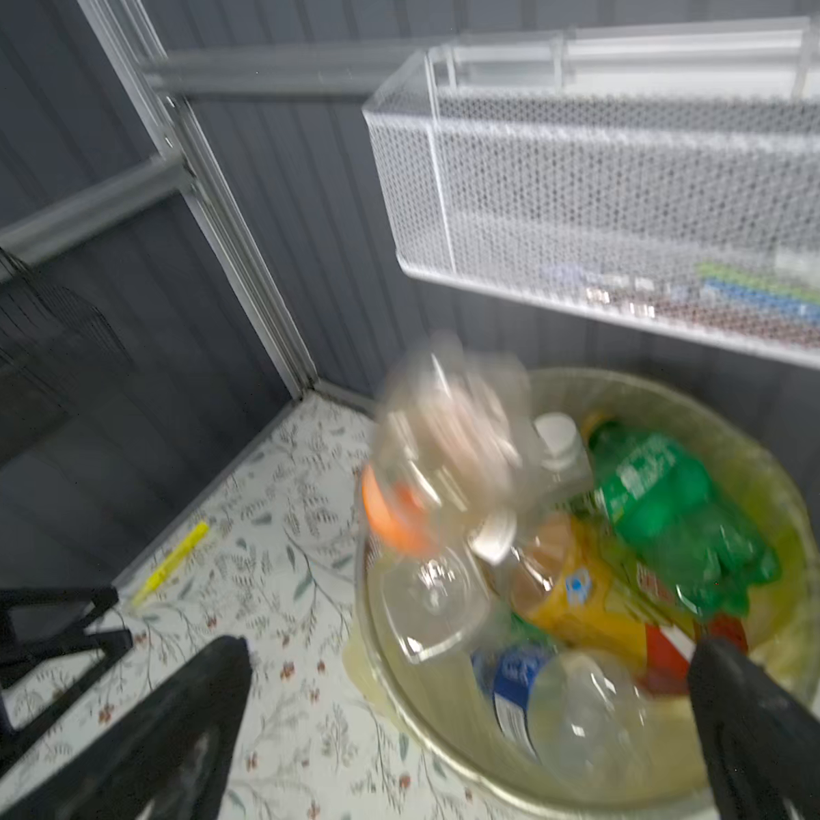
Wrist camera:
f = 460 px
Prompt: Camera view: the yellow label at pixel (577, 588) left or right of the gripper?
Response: right

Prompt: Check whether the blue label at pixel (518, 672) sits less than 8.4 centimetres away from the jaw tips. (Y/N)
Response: N

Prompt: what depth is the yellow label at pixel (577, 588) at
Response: 25.7 centimetres

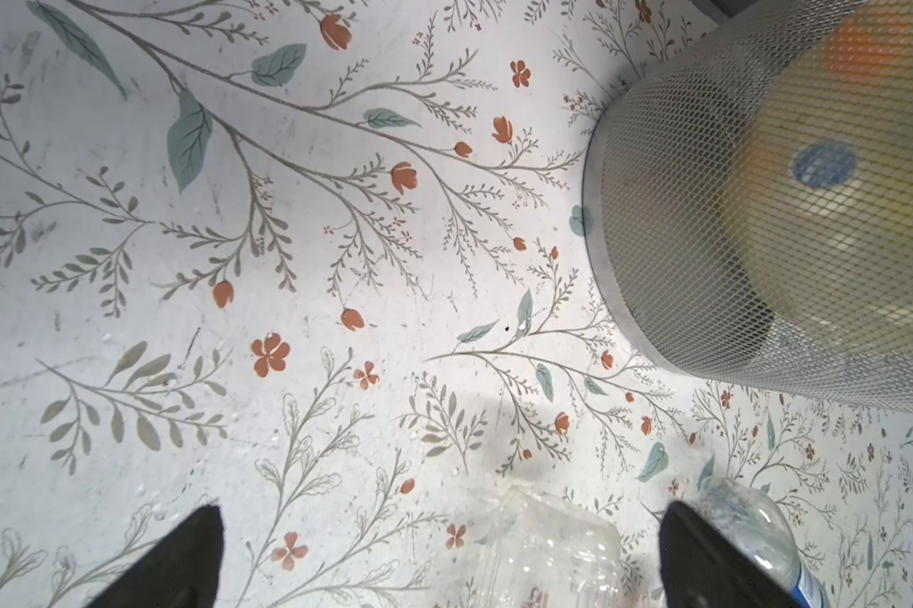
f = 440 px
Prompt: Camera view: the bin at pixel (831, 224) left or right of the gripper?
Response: right

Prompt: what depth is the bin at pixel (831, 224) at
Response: 19.3 centimetres

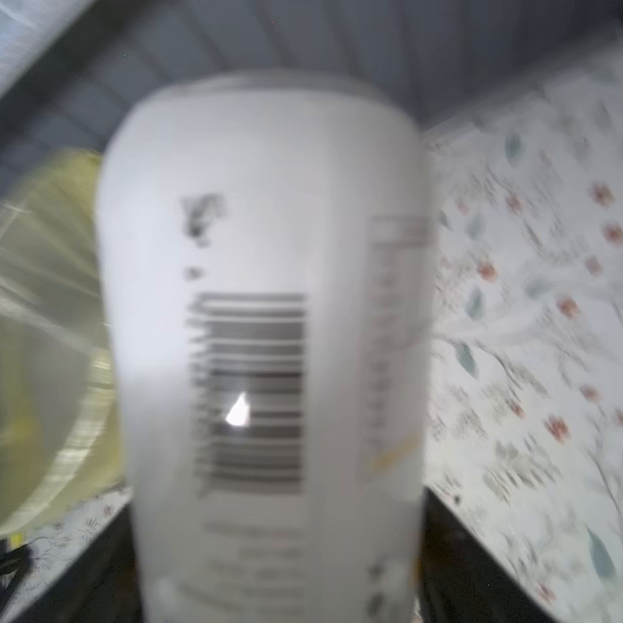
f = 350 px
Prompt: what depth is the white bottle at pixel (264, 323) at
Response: 5.4 centimetres

